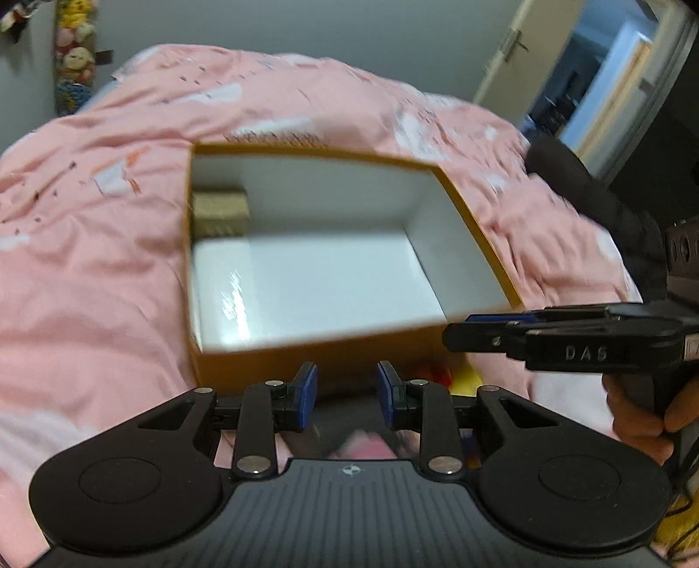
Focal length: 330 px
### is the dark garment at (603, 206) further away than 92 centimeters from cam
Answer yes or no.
no

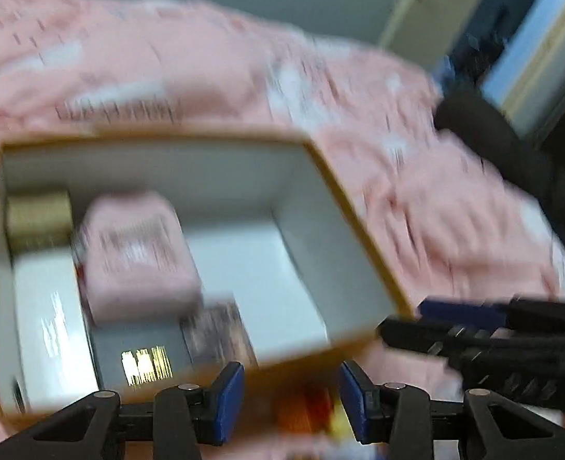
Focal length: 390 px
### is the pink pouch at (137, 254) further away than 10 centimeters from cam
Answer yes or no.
yes

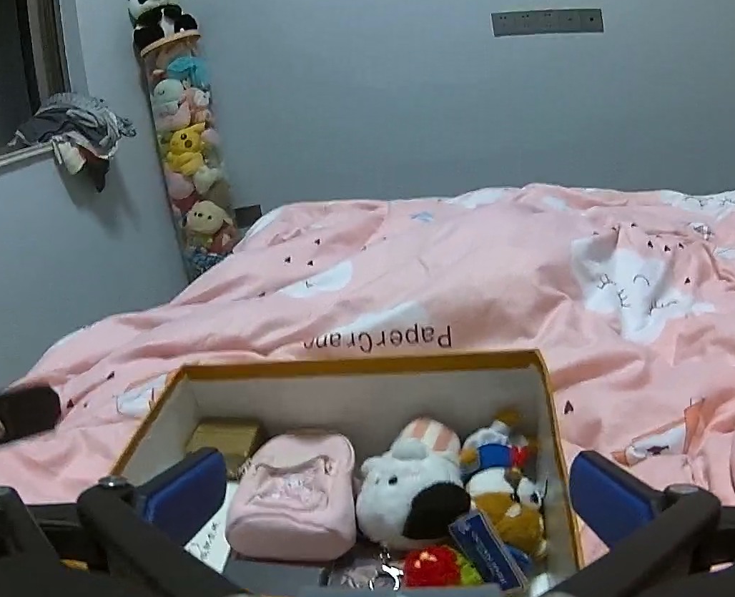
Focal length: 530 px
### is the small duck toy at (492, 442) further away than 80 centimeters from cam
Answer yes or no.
no

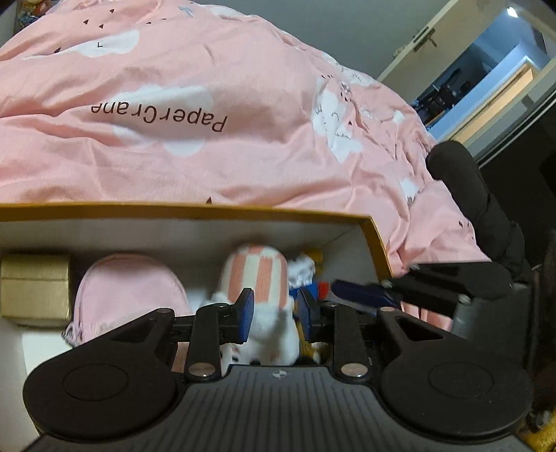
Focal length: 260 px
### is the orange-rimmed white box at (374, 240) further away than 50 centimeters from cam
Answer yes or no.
no

